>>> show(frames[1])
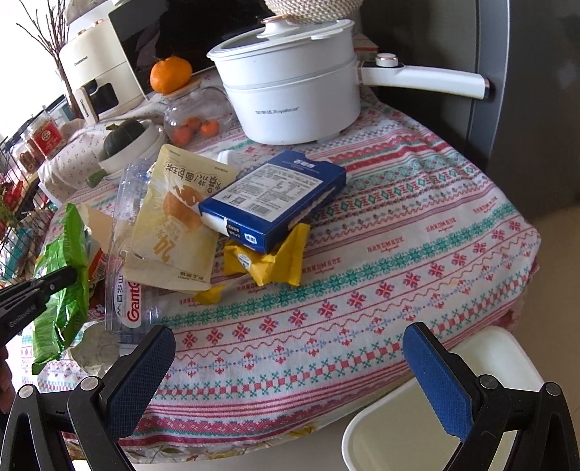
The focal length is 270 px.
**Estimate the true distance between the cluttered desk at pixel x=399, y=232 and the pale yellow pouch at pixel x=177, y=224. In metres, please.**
0.235 m

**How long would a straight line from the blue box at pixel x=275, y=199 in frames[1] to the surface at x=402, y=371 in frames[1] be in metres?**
0.203 m

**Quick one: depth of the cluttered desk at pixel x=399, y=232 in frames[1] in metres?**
0.278 m

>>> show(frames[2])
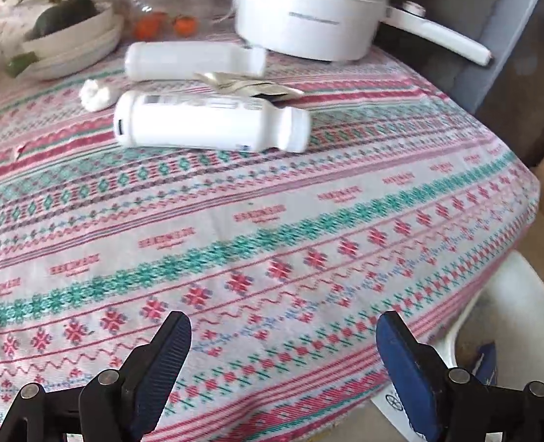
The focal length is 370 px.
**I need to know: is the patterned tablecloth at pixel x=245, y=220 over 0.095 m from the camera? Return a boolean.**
True

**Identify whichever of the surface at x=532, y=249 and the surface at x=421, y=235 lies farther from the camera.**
The surface at x=532, y=249

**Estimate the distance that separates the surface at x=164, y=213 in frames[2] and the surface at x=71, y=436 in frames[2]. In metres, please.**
0.170 m

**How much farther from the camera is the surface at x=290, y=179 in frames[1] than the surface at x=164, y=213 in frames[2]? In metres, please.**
0.080 m

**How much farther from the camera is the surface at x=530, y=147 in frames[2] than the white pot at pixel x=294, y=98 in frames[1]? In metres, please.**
0.411 m

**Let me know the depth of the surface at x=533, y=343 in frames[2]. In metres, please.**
0.309 m

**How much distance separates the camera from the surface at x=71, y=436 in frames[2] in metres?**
0.112 m

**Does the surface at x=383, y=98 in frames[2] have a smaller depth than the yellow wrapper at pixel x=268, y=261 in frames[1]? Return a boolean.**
False

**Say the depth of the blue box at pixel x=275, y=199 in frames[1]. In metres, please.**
0.266 m

